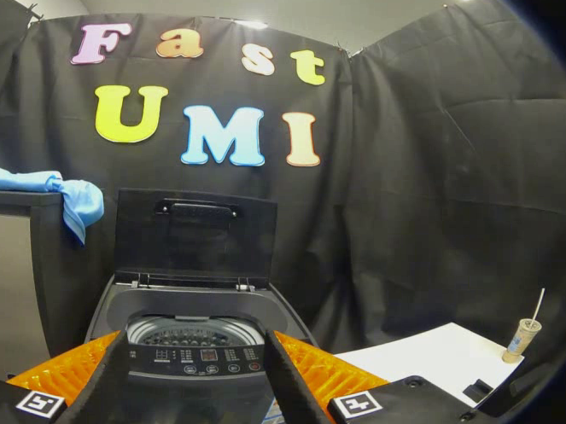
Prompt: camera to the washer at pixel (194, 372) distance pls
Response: approx. 26.2 cm

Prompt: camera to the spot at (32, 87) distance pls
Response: approx. 71.5 cm

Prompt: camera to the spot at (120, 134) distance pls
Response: approx. 97.1 cm

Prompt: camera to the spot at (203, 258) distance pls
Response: approx. 58.2 cm

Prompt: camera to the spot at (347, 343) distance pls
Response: approx. 104.3 cm

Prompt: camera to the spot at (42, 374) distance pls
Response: approx. 5.9 cm

